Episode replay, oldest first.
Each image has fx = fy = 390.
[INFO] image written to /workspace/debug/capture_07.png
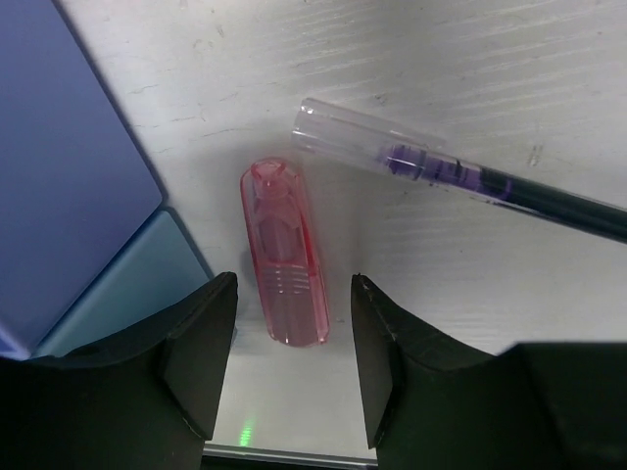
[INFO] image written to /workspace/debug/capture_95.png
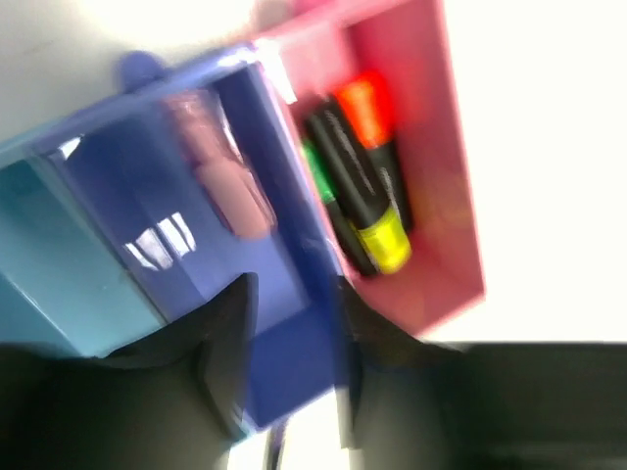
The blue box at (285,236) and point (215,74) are 12.4 centimeters apart.
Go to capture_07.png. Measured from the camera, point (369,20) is 9.8 centimeters away.
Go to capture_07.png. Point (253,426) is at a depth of 25.0 centimeters.
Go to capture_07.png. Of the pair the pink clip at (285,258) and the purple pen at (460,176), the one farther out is the pink clip.
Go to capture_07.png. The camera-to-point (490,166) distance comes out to 11.5 centimeters.
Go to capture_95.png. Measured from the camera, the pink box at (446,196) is 20.1 centimeters away.
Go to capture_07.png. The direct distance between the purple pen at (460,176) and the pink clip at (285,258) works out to 6.5 centimeters.
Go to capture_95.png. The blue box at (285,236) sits 23.3 centimeters from the camera.
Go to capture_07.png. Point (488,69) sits 9.9 centimeters from the camera.
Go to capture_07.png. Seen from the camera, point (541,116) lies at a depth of 10.4 centimeters.
